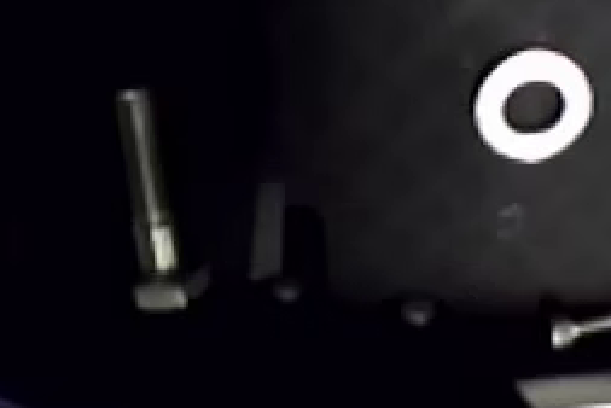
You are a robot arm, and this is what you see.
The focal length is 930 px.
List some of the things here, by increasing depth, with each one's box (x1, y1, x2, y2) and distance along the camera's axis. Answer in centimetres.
1. white washer: [473, 48, 594, 164], 17.5 cm
2. silver bolt: [116, 89, 191, 311], 18.5 cm

